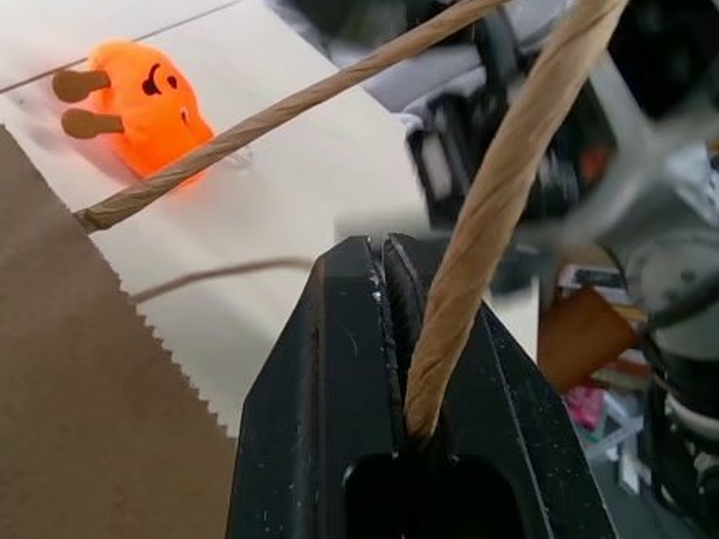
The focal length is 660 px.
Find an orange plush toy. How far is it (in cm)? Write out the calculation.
Location: (142, 101)
Edges: (79, 138), (182, 75)
Apparent size = √((182 − 79)² + (138 − 75)²) = 121 px
Real size ≈ 7.0 cm
Distance = focal length × real size / apparent size = 660 × 7.0 / 121 = 38.2 cm
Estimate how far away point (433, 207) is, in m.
0.211
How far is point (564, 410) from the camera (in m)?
0.063
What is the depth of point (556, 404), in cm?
6.3
